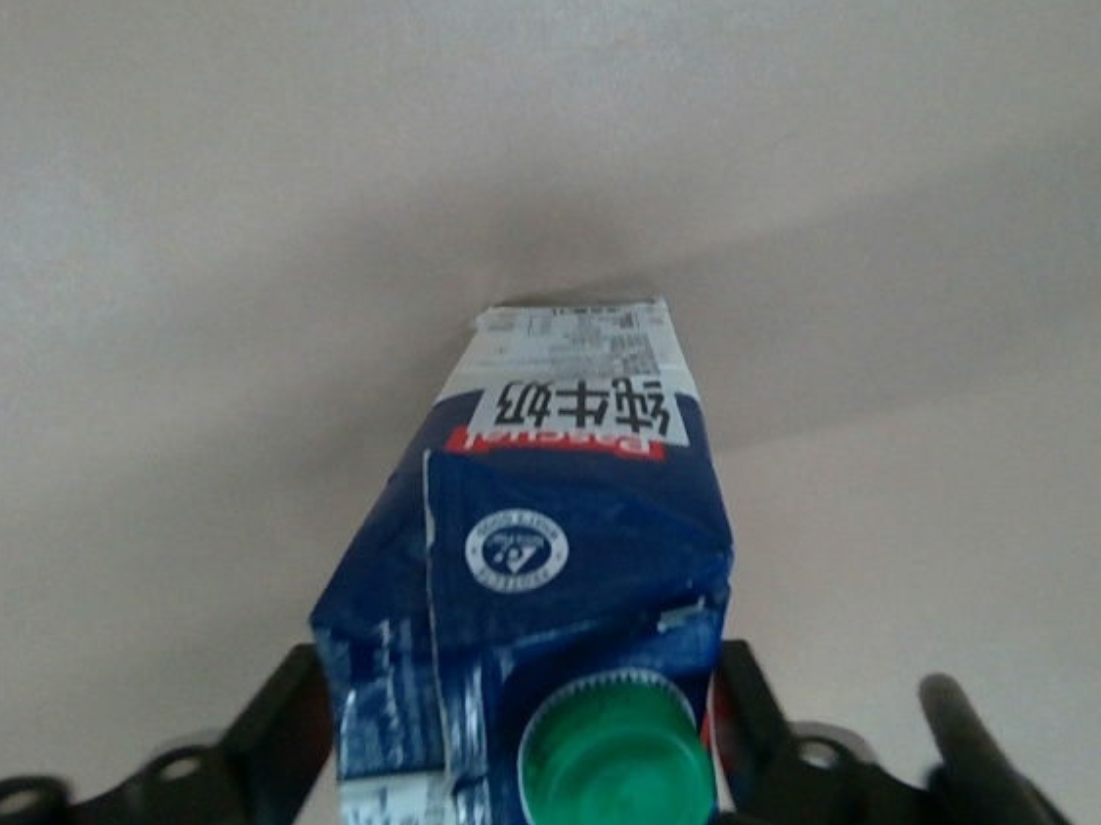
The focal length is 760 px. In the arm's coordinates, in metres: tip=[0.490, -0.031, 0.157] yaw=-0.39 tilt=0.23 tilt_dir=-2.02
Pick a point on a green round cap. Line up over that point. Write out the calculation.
Green round cap: pixel (616, 777)
Spot straight below the gripper: (522, 663)
Error right in the picture ≈ 0.018 m
Error up in the picture ≈ 0.013 m (measured parallel to the ground, though from here the point appears below the landing spot)
Picture right, in the arm's axes = (cos(yaw), sin(yaw)) = (cos(-0.39), sin(-0.39)) = (0.925, -0.380)
Picture up, in the arm's axes = (-sin(yaw), cos(yaw)) = (0.380, 0.925)
Move = error right · picture right + error up · picture up = 0.018 · (0.925, -0.380) + 0.013 · (0.380, 0.925) = (0.022, 0.005) m
Target = tip + move = (0.490, -0.031) + (0.022, 0.005) = (0.512, -0.026) m
Length of the move = √(0.022² + 0.005²) = 0.023 m
Lined up before moving (within 0.02 m)? 0.023 ≥ 0.02, so no
